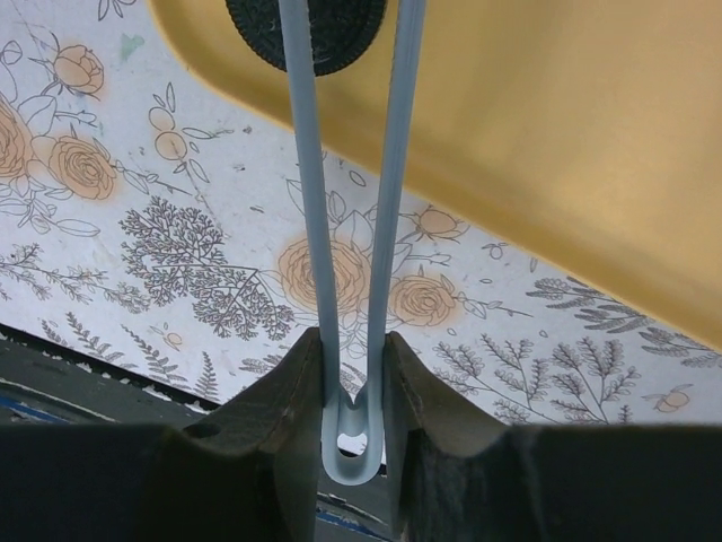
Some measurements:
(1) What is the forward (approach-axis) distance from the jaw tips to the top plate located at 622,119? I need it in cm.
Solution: approx. 5.0 cm
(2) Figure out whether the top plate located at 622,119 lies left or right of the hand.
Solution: right
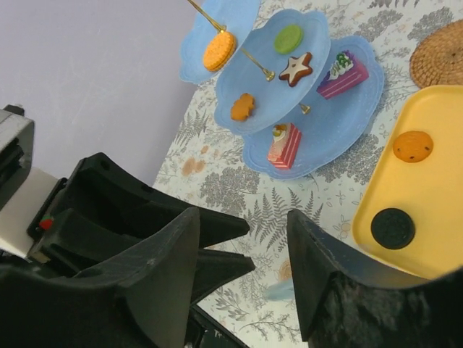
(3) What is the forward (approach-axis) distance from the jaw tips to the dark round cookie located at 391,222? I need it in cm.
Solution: approx. 10.3 cm
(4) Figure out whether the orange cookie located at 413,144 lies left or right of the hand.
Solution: right
